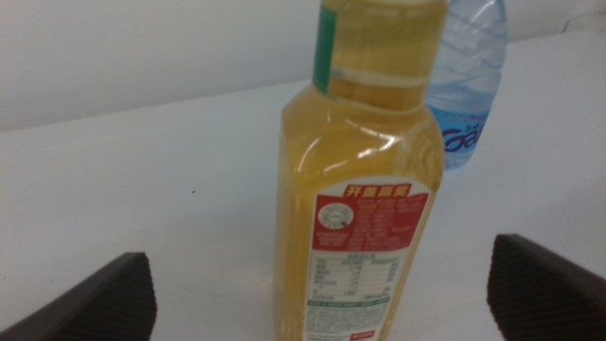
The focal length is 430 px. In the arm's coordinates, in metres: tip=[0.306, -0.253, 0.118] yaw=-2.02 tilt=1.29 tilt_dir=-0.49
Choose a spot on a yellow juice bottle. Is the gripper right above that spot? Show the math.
Yellow juice bottle: pixel (360, 198)
Spot straight below the gripper: below the image
Gap right in the image: about 0.016 m
Gap up in the image: about 0.038 m
Image right, in the arm's axes = (cos(yaw), sin(yaw)) = (cos(-2.02), sin(-2.02)) = (-0.434, -0.901)
Image up, in the arm's axes = (-sin(yaw), cos(yaw)) = (0.901, -0.434)
Move = gap right * image right + gap up * image up = 0.016 * (-0.434, -0.901) + 0.038 * (0.901, -0.434) = (0.027, -0.031) m
Goal = tip + move = (0.306, -0.253) + (0.027, -0.031) = (0.333, -0.284) m
Distance to move = sqrt(0.027^2 + (-0.031)^2) = 0.041 m
Lined up (within 0.02 m)? 0.041 >= 0.02, so no
